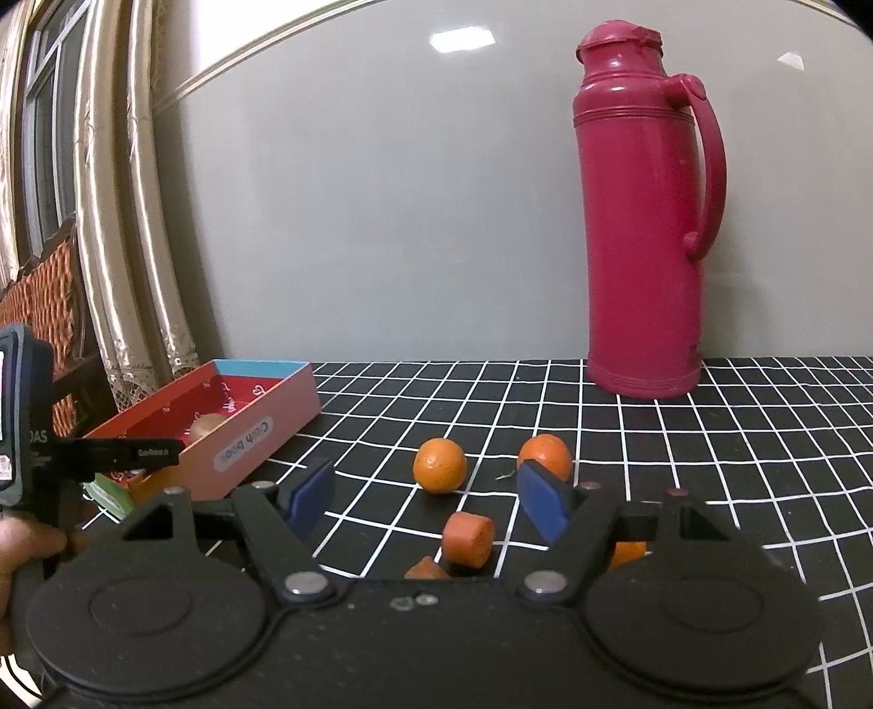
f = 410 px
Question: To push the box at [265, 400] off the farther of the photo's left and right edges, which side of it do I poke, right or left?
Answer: Left

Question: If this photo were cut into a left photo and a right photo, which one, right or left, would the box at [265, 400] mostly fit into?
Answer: Left

